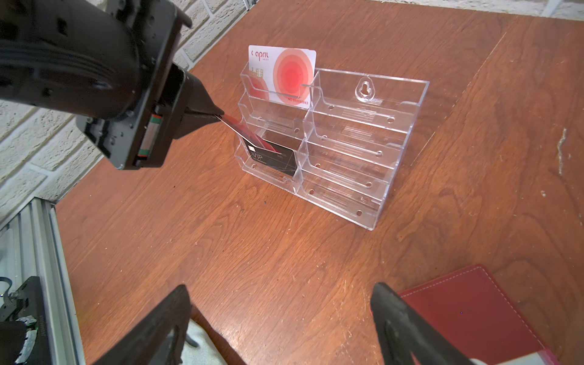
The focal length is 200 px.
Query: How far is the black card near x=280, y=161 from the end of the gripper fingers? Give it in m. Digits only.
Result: 0.194
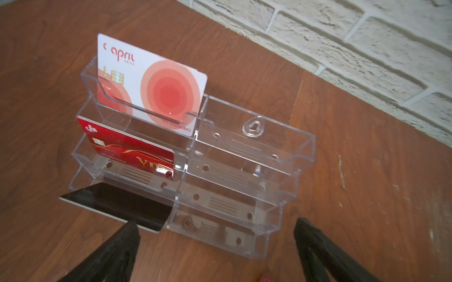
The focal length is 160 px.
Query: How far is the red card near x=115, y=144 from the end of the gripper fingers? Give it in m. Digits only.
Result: 0.115
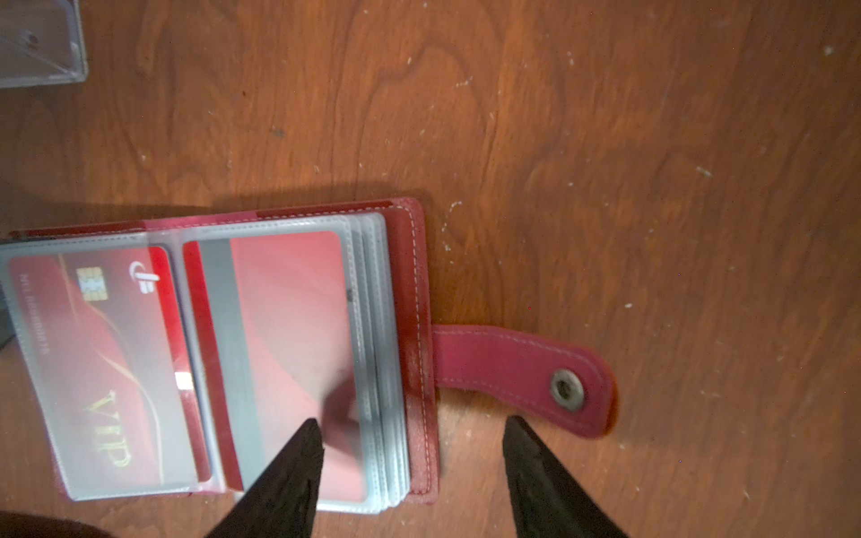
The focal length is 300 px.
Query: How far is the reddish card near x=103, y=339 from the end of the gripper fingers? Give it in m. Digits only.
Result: 0.110
